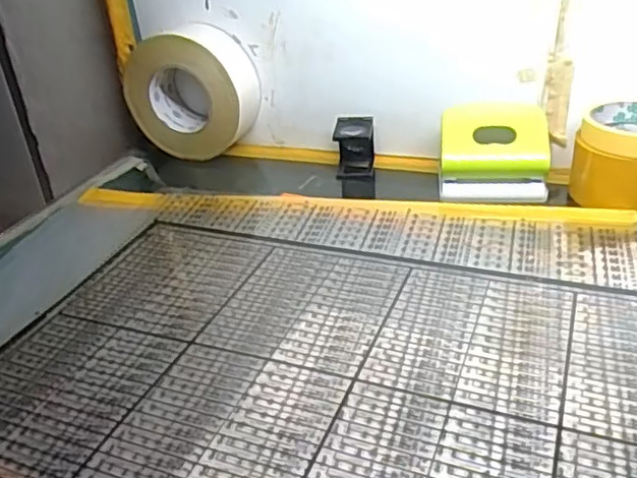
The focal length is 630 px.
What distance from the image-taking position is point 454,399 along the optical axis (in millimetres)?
382

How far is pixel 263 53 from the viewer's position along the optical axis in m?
0.709

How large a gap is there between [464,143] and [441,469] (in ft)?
1.141

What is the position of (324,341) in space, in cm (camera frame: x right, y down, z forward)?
(0.4, 7.1, 43.9)

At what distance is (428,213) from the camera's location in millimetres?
584

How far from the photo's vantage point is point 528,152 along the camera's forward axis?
1.940ft

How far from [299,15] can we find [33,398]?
1.514 ft

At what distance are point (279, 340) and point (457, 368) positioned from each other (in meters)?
0.123

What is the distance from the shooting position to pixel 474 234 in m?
0.548

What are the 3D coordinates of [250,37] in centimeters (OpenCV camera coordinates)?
(-7.5, -22.5, 70.5)

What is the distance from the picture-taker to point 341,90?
0.694 metres

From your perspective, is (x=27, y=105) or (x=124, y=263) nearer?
(x=124, y=263)

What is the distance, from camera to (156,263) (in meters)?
0.544

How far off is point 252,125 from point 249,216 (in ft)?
0.620

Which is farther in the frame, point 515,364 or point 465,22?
point 465,22

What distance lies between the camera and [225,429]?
14.66 inches

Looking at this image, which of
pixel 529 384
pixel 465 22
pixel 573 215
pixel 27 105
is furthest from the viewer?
pixel 27 105

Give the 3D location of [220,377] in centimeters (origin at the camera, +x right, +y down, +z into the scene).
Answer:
(-6.4, 9.0, 41.2)

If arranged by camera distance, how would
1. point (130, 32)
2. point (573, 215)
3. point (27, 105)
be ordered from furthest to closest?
point (27, 105) → point (130, 32) → point (573, 215)

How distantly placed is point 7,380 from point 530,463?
1.109 feet

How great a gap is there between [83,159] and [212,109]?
32.1 cm

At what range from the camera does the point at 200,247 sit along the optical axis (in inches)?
22.18

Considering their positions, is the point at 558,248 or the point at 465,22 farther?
the point at 465,22
